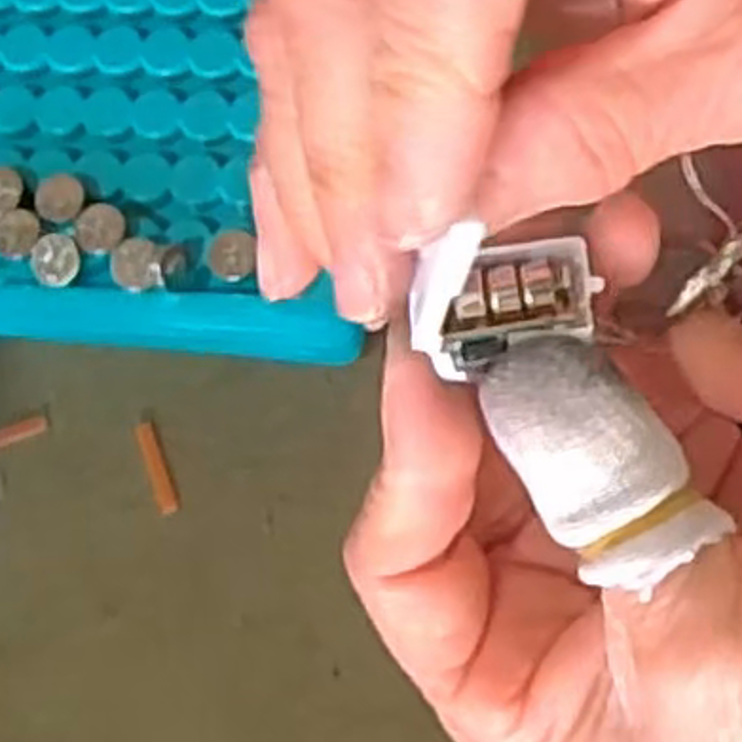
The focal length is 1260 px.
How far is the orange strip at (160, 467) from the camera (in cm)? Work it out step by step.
Opposite edges: (141, 419), (172, 515)
Real size: about 2.4 cm
Size in pixels = sqrt((172 - 141)^2 + (515 - 419)^2) = 101 px
Distance = focal length * real size / size in pixels = 1260 * 2.4 / 101 = 29.9 cm
